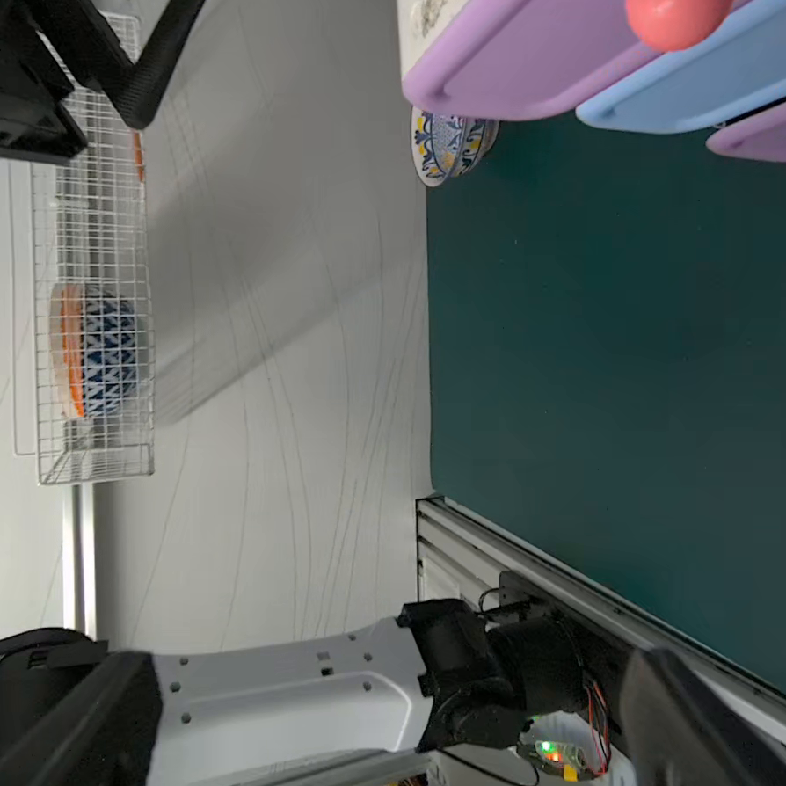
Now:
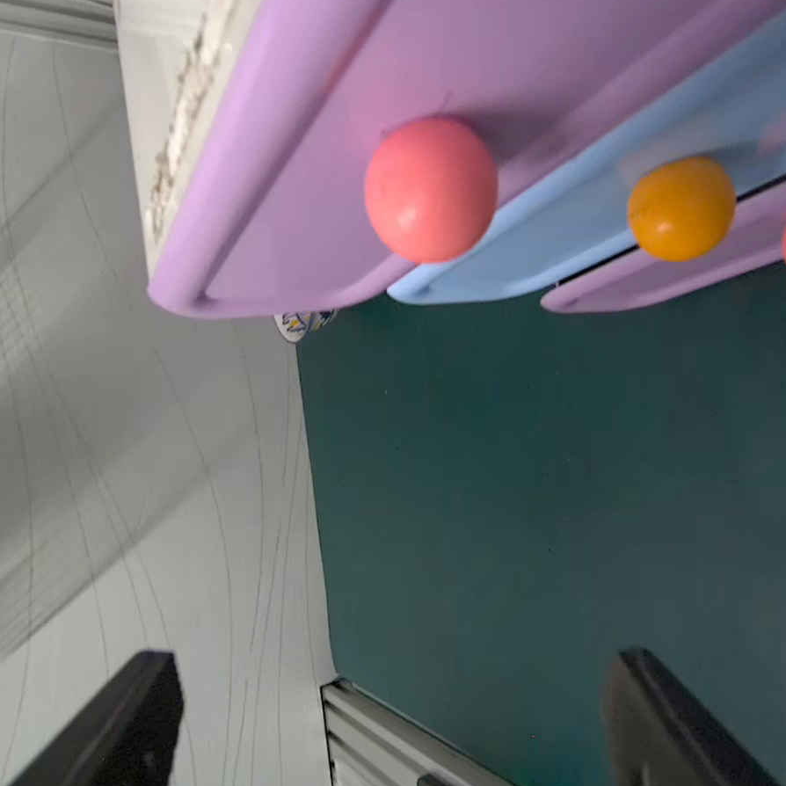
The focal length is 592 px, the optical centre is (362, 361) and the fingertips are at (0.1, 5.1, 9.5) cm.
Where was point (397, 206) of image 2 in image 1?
out of view
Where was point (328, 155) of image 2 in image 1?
out of view
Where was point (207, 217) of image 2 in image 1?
[485, 11]
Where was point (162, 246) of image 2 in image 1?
[433, 38]
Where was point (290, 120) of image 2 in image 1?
out of view
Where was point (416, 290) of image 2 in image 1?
[602, 112]
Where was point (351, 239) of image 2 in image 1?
[588, 40]
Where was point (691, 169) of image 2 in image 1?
out of view
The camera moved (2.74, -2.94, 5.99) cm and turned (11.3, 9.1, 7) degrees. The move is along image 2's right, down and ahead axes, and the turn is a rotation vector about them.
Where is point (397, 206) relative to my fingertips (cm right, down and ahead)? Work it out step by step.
In image 1: out of view, so can't triangulate
Depth by eye: about 9.1 cm
Right of the camera: about 0.5 cm
Down from the camera: about -2.2 cm
From the fingertips = (right, down, depth) - fingertips = (0.5, -2.2, 9.1) - (0.1, 5.1, 9.5) = (0.4, -7.3, -0.4) cm
Between the fingers? no
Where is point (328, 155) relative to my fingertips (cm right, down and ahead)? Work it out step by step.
In image 1: out of view, so can't triangulate
Depth by eye: about 9.7 cm
Right of the camera: about -0.6 cm
Down from the camera: about -3.1 cm
From the fingertips = (right, down, depth) - fingertips = (-0.6, -3.1, 9.7) - (0.1, 5.1, 9.5) = (-0.7, -8.2, 0.2) cm
Between the fingers? no
